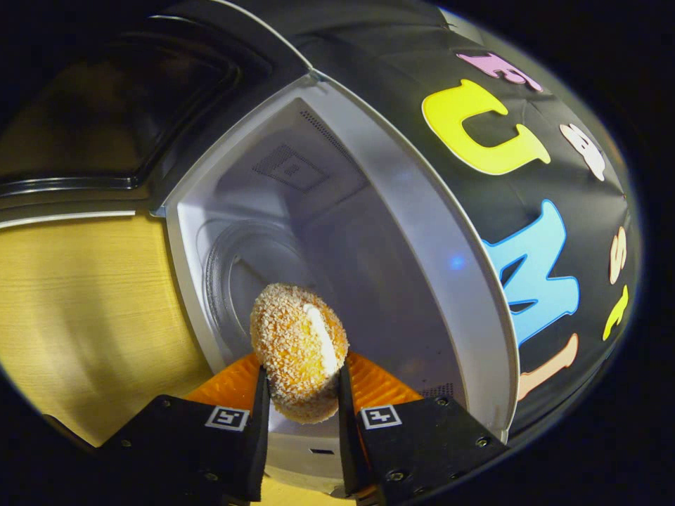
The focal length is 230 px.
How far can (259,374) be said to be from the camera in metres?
0.097

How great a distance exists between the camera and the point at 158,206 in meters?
0.178

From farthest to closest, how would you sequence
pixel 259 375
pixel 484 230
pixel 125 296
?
pixel 484 230 → pixel 125 296 → pixel 259 375

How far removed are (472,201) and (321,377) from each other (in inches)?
18.41

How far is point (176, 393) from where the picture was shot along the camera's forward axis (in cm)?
12.0

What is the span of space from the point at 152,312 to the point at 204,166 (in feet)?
0.524

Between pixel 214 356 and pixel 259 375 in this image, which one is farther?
pixel 214 356

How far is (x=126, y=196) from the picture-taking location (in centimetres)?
13.5

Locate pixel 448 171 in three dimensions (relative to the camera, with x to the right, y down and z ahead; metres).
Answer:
(0.246, -0.195, 0.413)

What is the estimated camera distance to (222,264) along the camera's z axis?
19.9 cm

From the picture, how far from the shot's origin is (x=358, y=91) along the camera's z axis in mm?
428

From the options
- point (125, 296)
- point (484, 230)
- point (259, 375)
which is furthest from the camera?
point (484, 230)

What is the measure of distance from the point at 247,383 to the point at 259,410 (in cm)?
2.5

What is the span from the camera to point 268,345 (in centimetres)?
10.6

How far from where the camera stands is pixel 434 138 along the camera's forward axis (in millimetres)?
411

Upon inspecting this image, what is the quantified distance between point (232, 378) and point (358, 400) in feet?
0.211

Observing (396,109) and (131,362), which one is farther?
(396,109)

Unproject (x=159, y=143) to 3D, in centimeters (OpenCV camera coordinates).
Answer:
(-13.8, -10.4, 11.7)

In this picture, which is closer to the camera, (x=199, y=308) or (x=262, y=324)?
(x=262, y=324)

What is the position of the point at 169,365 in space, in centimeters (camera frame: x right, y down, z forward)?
(-14.3, 11.4, 13.2)

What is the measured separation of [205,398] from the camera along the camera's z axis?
0.067 metres

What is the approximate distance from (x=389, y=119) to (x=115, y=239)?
22.07 inches

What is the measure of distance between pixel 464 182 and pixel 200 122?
476 mm
